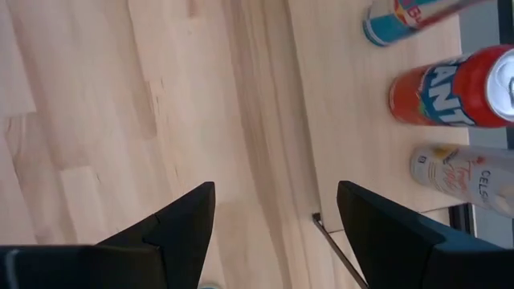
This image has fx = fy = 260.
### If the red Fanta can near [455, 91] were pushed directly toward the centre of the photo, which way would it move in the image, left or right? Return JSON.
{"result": "left"}

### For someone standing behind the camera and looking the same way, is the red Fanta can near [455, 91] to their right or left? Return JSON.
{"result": "right"}

